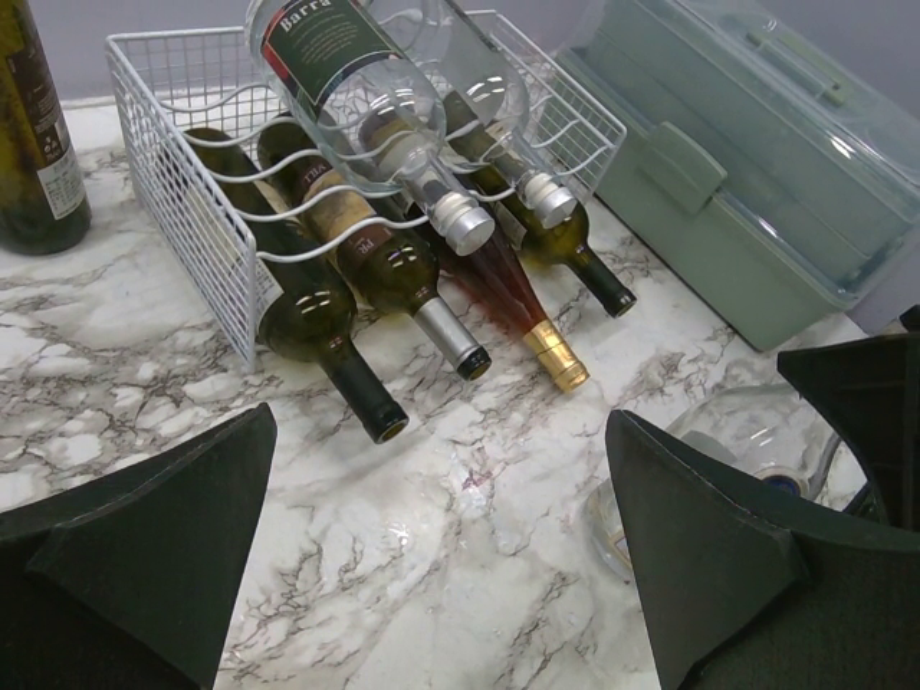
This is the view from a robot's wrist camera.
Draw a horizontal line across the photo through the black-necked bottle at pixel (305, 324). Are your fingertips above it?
no
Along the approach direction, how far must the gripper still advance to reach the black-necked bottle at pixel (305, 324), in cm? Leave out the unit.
18.6
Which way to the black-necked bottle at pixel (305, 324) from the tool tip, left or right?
left
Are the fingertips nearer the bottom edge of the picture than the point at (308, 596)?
no
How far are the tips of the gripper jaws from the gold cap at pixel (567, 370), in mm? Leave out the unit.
350
